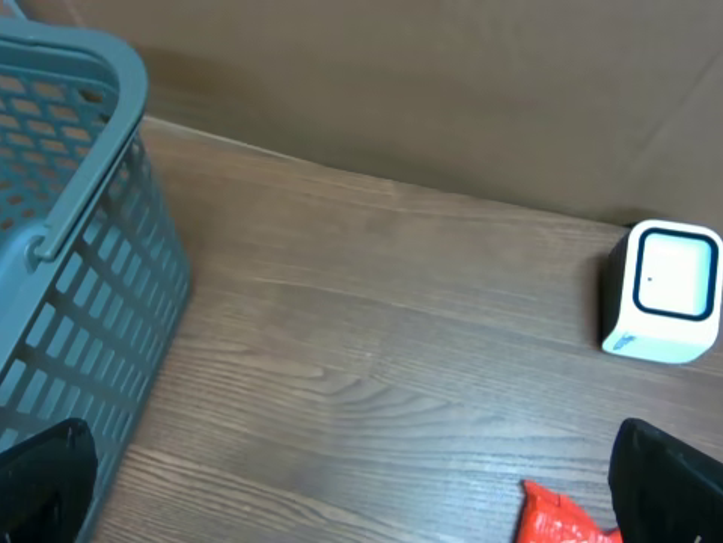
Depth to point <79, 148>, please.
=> The depth is 46.2 cm.
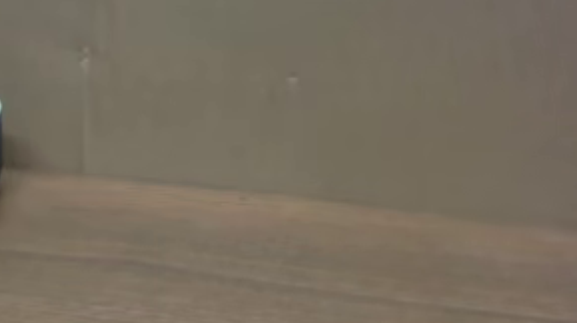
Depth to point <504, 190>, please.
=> The depth is 64.1 cm.
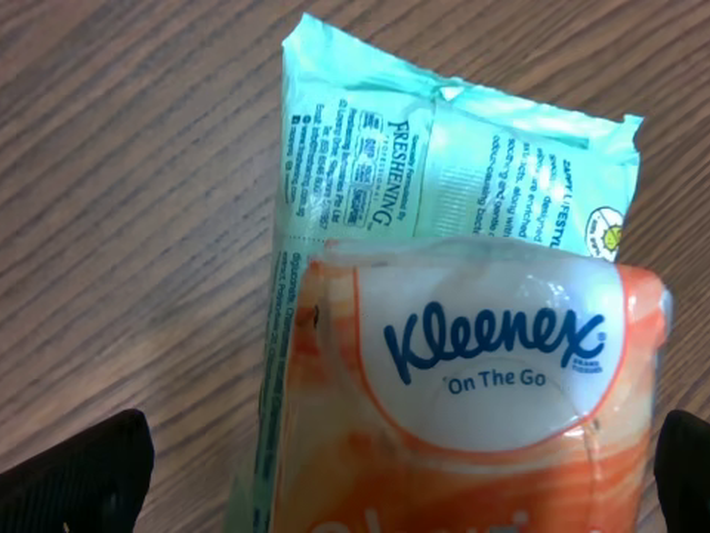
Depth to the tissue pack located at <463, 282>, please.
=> The depth is 6.4 cm.
